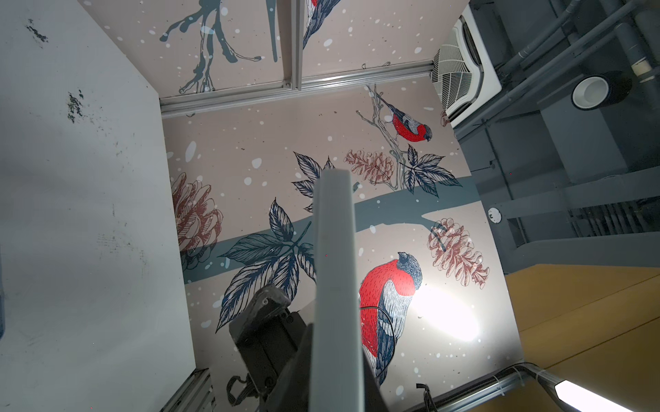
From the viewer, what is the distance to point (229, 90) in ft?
2.465

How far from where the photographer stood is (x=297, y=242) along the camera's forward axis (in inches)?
27.61

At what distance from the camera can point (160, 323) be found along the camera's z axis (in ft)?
1.520

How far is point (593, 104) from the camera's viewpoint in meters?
1.252

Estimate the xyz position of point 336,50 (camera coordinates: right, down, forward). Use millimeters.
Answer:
(25, -443, 728)

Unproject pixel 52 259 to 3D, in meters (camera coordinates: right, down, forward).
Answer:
(-0.340, 0.067, 0.285)

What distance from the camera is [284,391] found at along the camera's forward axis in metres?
0.063

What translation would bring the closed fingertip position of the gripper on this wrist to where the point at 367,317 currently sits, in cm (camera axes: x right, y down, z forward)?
(11.5, 27.2, 59.4)

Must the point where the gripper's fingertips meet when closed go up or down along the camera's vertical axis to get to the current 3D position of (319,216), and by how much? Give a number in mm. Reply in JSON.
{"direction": "up", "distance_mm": 46}

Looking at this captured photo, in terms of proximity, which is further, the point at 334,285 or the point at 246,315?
the point at 246,315

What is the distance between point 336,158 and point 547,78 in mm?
1898

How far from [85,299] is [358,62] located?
86.7 cm

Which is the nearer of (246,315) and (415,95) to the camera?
(246,315)

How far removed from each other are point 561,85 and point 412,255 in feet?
6.418

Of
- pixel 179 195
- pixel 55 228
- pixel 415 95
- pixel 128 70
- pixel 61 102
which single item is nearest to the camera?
pixel 55 228

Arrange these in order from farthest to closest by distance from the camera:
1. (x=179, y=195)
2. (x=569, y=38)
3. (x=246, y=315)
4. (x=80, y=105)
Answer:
1. (x=569, y=38)
2. (x=179, y=195)
3. (x=80, y=105)
4. (x=246, y=315)

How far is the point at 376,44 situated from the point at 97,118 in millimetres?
740

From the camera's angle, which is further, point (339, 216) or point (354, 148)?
point (354, 148)

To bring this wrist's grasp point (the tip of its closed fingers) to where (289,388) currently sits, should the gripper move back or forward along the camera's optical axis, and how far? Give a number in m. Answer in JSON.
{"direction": "back", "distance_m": 0.032}

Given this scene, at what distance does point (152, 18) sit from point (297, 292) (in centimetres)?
71.0

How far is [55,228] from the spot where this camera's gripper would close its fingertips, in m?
0.403

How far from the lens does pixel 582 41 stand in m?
1.370

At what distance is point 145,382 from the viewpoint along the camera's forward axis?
392mm

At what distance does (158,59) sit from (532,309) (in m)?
1.694

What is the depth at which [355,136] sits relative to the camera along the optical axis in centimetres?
79.8

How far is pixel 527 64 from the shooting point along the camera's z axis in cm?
184.1

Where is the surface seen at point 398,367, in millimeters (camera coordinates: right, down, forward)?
(207, 460, 684)
